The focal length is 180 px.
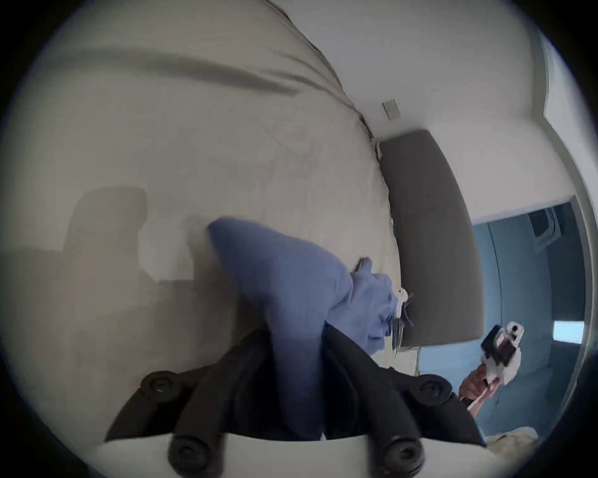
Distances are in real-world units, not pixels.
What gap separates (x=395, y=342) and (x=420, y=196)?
86.3 centimetres

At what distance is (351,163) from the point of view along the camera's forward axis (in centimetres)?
42.9

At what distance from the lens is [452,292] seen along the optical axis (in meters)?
0.679

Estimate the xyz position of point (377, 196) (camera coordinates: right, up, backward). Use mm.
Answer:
(315, 170, -667)

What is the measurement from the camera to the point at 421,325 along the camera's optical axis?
73.4cm

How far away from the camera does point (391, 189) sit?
3.588 ft

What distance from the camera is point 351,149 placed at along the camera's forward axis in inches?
18.58

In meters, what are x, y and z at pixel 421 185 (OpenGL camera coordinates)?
(0.801, 0.353, -0.962)

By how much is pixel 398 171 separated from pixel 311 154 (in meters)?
1.153

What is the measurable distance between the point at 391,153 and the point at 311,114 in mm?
1209

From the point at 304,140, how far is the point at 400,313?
78.0cm

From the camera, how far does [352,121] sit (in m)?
0.668

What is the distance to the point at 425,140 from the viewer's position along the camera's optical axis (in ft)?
3.295

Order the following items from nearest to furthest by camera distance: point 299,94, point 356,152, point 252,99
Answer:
point 252,99 → point 299,94 → point 356,152

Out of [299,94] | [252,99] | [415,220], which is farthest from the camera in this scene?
[415,220]

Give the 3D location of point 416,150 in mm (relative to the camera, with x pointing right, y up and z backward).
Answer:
(872, 655, -1040)

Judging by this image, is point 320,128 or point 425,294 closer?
point 320,128

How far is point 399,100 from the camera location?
89.5 centimetres

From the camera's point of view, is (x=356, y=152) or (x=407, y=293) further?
(x=407, y=293)

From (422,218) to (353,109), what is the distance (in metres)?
0.771

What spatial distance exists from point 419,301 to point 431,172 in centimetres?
83.1

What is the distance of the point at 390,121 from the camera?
1078mm

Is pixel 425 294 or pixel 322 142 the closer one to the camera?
pixel 322 142
